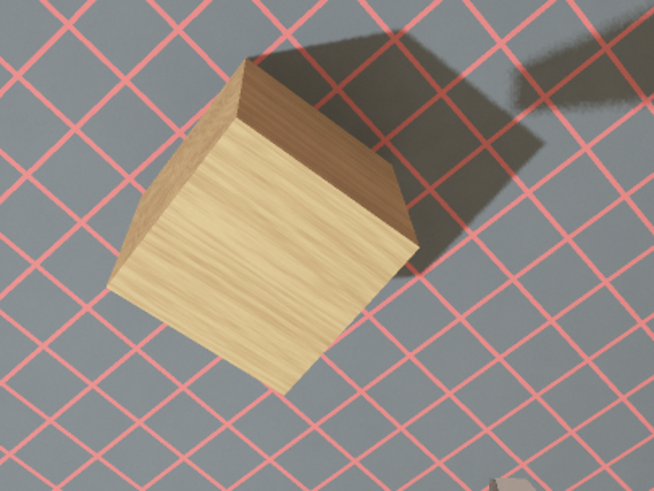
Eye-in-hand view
### How far away does pixel (x=222, y=29) sit from the point where this was shot (inches)?
8.5

### Need depth of the block @ (x=265, y=231) from the camera. Answer in inches.
7.3

### How far does pixel (x=585, y=441) lie from the point of view of this shot (inches)?
11.3

### Depth of pixel (x=41, y=341) from the viewer (inches)?
10.1

